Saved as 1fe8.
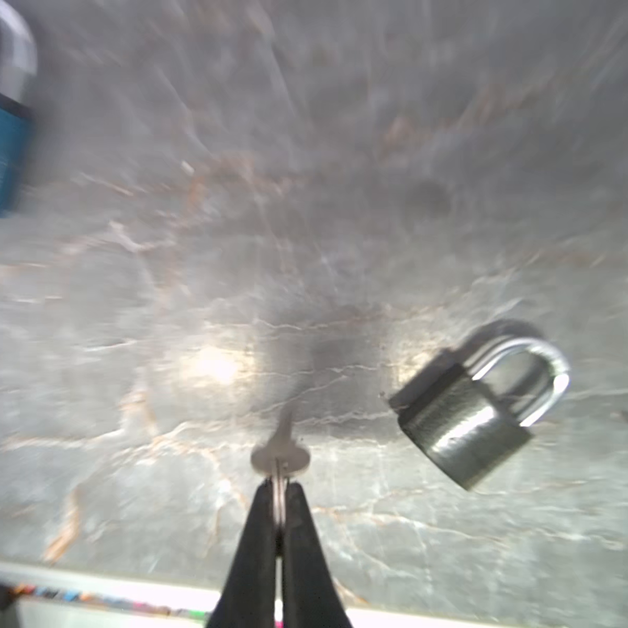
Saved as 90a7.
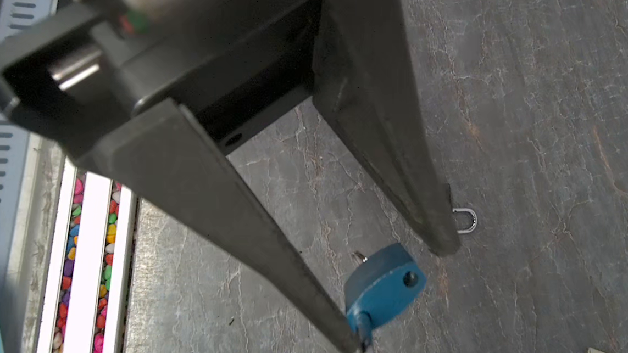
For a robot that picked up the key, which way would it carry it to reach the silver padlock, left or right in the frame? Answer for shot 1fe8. right
